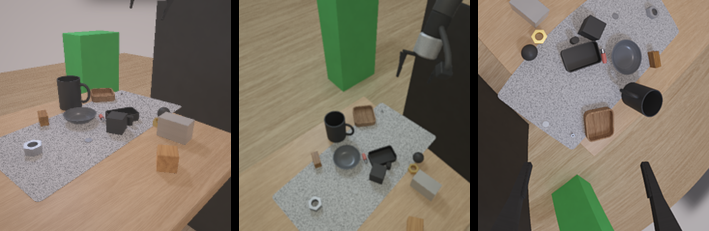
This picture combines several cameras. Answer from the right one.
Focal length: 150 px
[request] How deep is the ball at pixel (529, 52) relative to the fingertips, in the gripper's pointing direction?
[reply] Roughly 9.7 in ahead of the tips.
[request] is it lined up with the cap at pixel (574, 40) within 1 in or not
Return a boolean.
[reply] false
[request] For alignment with the nut at pixel (538, 32), what lateral step should the arm take?
[reply] Roughly 4.4 in to the left.
[request] The cube at pixel (592, 28) — how far ahead of the fingertips along the approach axis?
[reply] Close to 11.8 in.
[request] I want to know the distance between the gripper fingertips and the coin at pixel (545, 124).
[reply] roughly 12.1 in
[request] How far do I need to slide sideways to line up with the cube at pixel (592, 28)?
[reply] Should be 0.5 in to the right.
